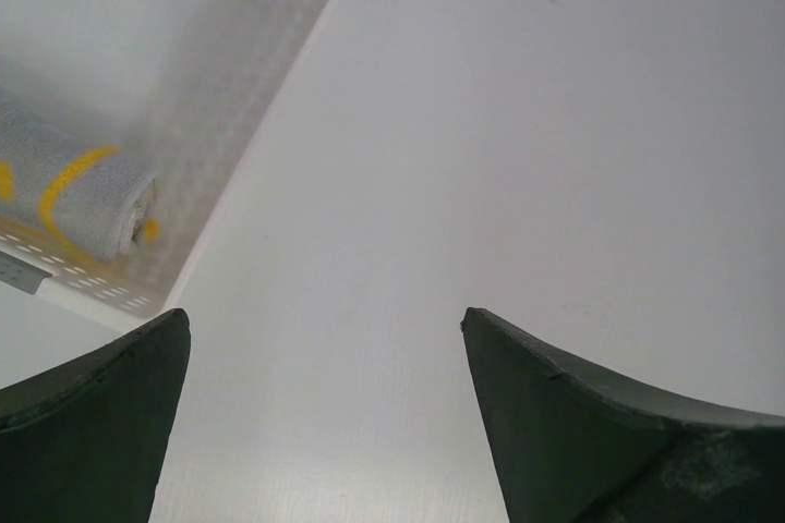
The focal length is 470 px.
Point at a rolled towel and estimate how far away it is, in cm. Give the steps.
Pixel: (20, 175)
Endpoints: (3, 217), (47, 123)
Apparent size = sqrt((47 - 3)^2 + (217 - 123)^2) = 104 px
Actual size ≈ 6.0 cm
Distance = focal length * actual size / apparent size = 470 * 6.0 / 104 = 27.1 cm
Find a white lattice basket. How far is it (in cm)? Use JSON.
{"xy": [227, 98], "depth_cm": 34.7}
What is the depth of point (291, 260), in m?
0.351
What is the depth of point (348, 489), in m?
0.348
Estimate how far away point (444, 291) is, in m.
0.373
